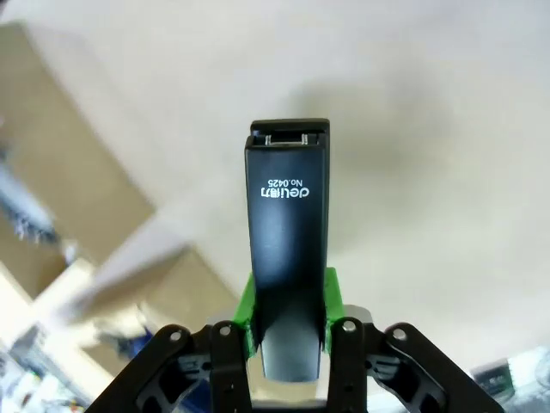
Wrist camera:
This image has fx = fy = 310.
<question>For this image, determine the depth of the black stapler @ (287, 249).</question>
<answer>0.113 m</answer>
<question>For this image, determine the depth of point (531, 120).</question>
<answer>0.146 m</answer>
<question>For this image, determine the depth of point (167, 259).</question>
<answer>0.276 m</answer>
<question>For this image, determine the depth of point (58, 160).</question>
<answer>0.196 m</answer>
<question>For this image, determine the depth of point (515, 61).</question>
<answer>0.132 m</answer>
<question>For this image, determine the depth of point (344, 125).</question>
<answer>0.185 m</answer>
